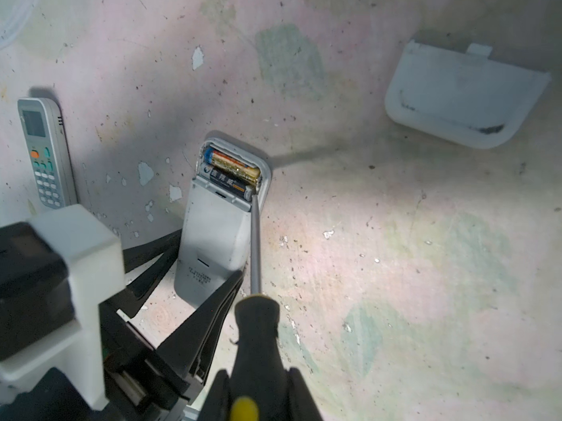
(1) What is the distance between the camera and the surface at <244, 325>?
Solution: Maybe 89 millimeters.
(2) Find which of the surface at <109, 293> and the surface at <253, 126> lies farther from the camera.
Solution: It's the surface at <253, 126>.
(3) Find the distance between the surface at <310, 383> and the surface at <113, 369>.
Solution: About 145 millimeters apart.
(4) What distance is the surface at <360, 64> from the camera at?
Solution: Somewhere near 145 millimeters.
